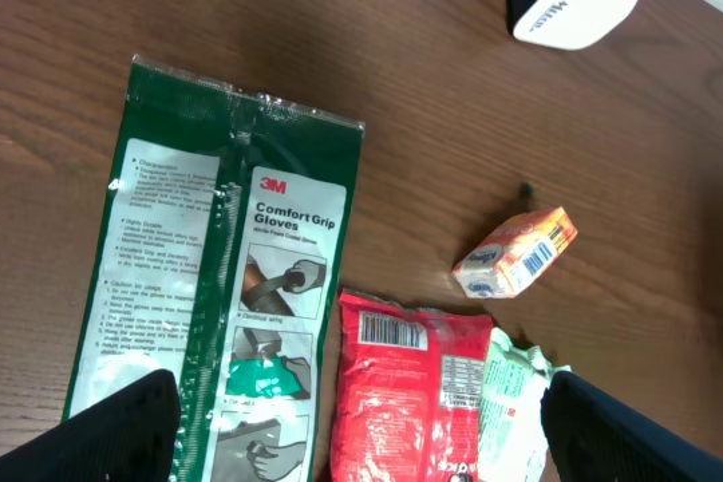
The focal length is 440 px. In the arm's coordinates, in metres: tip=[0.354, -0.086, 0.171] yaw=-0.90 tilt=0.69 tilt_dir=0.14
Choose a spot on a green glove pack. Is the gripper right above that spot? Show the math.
Green glove pack: at (230, 186)
Going straight down, the gripper lands at: (241, 335)
Gap right in the image ≈ -0.010 m
Gap up in the image ≈ 0.085 m
Image right, in the arm's axes = (cos(yaw), sin(yaw)) = (cos(-0.90), sin(-0.90)) = (0.622, -0.783)
Image up, in the arm's axes = (-sin(yaw), cos(yaw)) = (0.783, 0.622)
Move = gap right · image right + gap up · image up = -0.010 · (0.622, -0.783) + 0.085 · (0.783, 0.622) = (0.060, 0.061) m
Goal = tip + move = (0.354, -0.086) + (0.060, 0.061) = (0.414, -0.025) m
Distance to move = √(0.060² + 0.061²) = 0.086 m
Lined up (within 0.02 m)? 0.086 ≥ 0.02, so no
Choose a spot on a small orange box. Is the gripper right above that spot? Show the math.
Small orange box: at (522, 247)
Going straight down, the gripper lands at: (241, 335)
Gap right in the image ≈ 0.168 m
Gap up in the image ≈ 0.056 m
Image right, in the arm's axes = (cos(yaw), sin(yaw)) = (cos(-0.90), sin(-0.90)) = (0.622, -0.783)
Image up, in the arm's axes = (-sin(yaw), cos(yaw)) = (0.783, 0.622)
Move = gap right · image right + gap up · image up = 0.168 · (0.622, -0.783) + 0.056 · (0.783, 0.622) = (0.148, -0.097) m
Goal = tip + move = (0.354, -0.086) + (0.148, -0.097) = (0.502, -0.183) m
Distance to move = √(0.148² + (-0.097)²) = 0.177 m
Lined up (within 0.02 m)? 0.177 ≥ 0.02, so no
